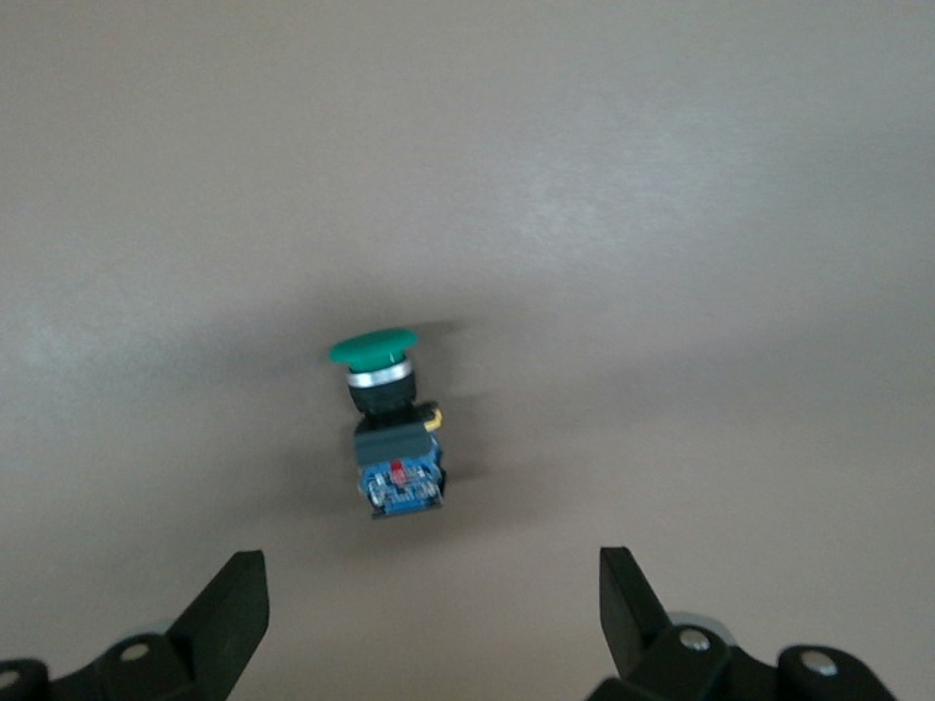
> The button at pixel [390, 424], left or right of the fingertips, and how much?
0.8 inches left
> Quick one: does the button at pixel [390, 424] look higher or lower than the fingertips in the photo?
higher
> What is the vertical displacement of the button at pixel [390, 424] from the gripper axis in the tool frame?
0.9 inches up
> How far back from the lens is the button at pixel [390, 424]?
9.1 inches
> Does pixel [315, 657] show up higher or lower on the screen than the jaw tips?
lower
